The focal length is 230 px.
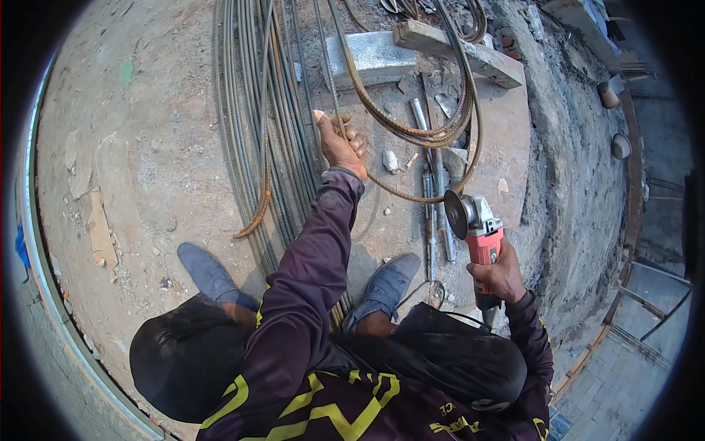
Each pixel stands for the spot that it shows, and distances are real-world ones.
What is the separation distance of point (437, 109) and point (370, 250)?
1.405ft

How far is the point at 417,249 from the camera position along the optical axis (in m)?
0.62

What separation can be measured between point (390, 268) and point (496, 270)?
297 mm

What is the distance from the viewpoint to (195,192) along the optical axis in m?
0.44

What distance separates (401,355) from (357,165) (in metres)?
0.33

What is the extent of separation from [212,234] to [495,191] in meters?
0.75

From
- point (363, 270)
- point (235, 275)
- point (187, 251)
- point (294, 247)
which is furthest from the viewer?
point (363, 270)

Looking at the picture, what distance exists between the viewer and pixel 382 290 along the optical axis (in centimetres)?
55.4

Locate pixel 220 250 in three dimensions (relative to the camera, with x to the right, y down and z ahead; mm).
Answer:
(-335, 59, 488)

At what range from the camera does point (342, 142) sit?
0.34 m

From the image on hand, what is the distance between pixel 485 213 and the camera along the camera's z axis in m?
0.32

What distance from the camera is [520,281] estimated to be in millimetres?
303

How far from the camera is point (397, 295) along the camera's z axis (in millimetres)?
576

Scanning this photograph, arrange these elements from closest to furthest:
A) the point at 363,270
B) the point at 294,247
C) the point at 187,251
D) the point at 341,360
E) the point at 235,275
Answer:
the point at 294,247 < the point at 341,360 < the point at 187,251 < the point at 235,275 < the point at 363,270

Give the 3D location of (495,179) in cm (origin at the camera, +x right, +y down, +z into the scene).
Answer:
(38.7, -13.0, 52.9)

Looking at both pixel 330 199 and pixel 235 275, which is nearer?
pixel 330 199

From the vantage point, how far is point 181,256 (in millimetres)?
427

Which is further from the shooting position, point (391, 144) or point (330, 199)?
point (391, 144)

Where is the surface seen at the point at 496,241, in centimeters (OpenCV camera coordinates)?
(23.8, 2.5, 32.7)

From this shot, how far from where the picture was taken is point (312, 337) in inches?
10.83

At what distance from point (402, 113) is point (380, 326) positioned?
20.75 inches

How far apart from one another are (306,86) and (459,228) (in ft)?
1.41
